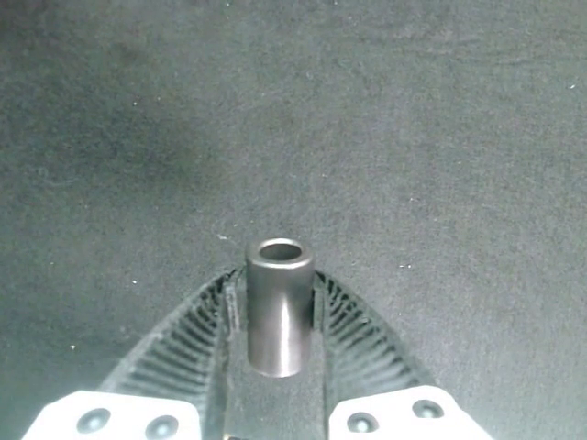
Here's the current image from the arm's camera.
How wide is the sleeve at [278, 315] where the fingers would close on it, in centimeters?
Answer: approx. 2.0 centimeters
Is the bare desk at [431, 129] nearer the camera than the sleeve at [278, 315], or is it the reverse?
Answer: the sleeve
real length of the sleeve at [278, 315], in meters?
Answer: approx. 0.043 meters
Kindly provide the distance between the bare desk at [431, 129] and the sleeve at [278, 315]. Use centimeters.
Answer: approx. 13.7 centimeters
